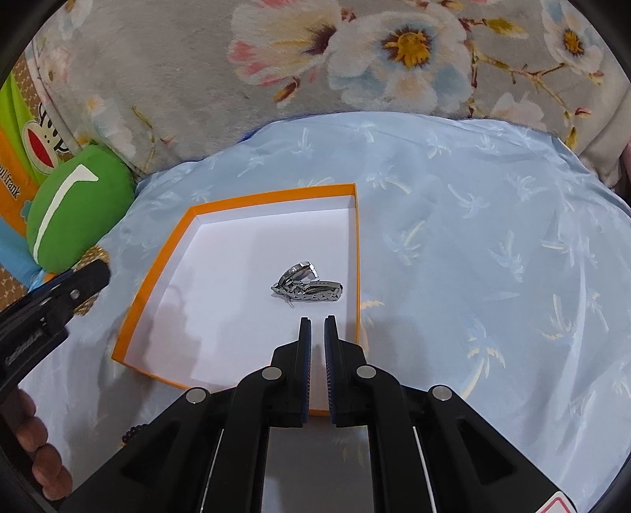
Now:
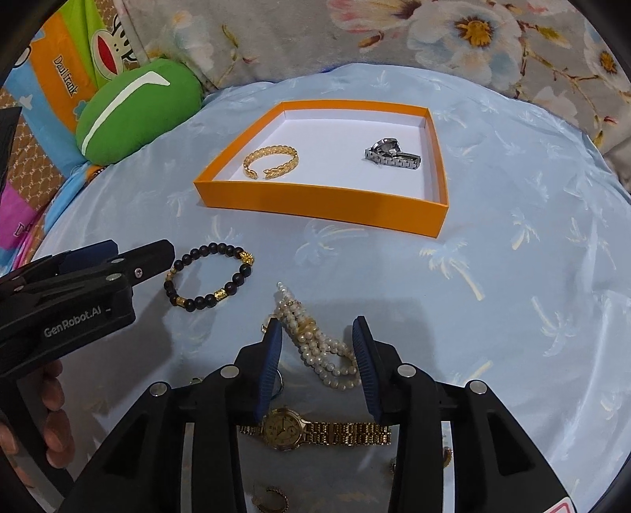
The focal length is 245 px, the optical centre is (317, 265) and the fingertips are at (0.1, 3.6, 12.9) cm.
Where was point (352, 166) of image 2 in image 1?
[261, 310]
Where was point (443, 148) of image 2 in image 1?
[377, 245]
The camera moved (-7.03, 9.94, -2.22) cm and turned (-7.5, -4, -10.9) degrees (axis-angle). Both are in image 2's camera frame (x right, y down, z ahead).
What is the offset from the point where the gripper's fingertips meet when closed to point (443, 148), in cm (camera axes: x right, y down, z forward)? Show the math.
In image 1: (377, 245)
Lens distortion: too large to triangulate
Depth by eye ≈ 23.5 cm
Right of the camera ≈ 14.7 cm
Down from the camera ≈ -13.6 cm
From the fingertips = (right, down, depth) - fingertips = (14.7, -13.6, 23.5) - (0.1, 3.6, 12.9) = (14.6, -17.2, 10.6) cm
Between the fingers? no
